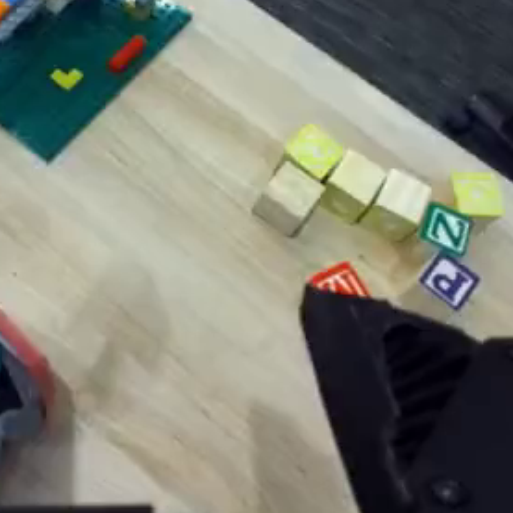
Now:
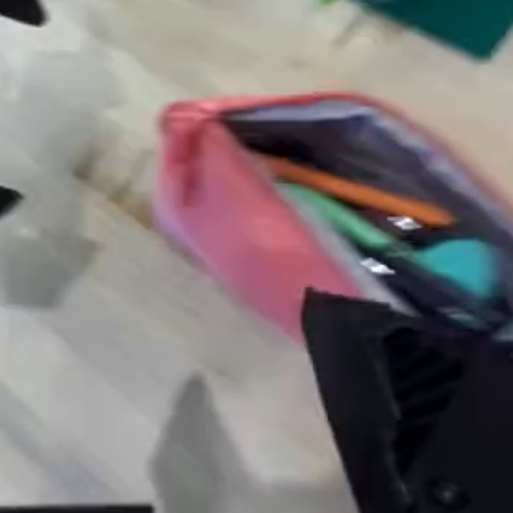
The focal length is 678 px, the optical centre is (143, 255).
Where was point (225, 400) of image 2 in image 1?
out of view
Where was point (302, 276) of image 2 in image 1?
out of view
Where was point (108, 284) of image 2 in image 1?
out of view
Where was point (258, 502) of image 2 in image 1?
out of view
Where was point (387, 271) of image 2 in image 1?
out of view
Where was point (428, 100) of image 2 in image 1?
out of view
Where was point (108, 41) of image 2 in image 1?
out of view
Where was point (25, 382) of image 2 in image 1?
out of view
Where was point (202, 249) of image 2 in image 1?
out of view
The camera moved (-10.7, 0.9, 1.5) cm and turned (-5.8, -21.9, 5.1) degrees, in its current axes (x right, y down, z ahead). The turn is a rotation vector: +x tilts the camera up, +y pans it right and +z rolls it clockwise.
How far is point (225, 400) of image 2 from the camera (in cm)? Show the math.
Match in image 1: out of view, so can't triangulate
Estimated depth ≈ 39.4 cm
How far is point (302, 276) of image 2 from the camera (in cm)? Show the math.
Match in image 1: out of view, so can't triangulate
Estimated depth ≈ 32.4 cm
